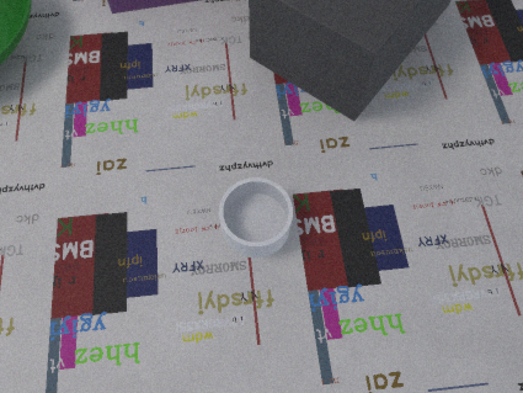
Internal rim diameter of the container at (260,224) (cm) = 3.9
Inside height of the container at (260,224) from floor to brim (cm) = 1.7
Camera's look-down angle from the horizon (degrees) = 66
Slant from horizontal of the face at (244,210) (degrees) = 0
